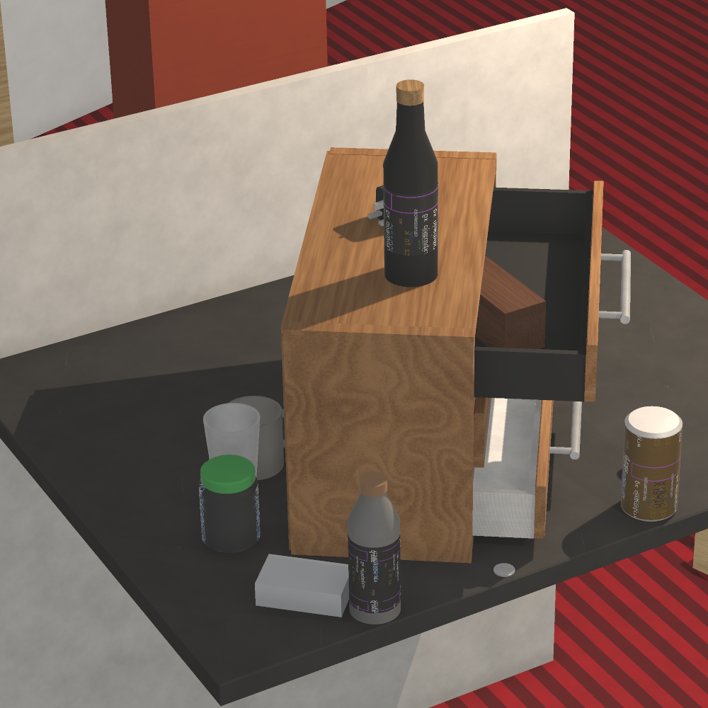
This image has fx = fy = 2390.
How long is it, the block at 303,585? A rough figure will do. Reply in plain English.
The object referred to as the block at 303,585 is roughly 0.1 meters long.
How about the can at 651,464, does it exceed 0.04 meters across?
yes
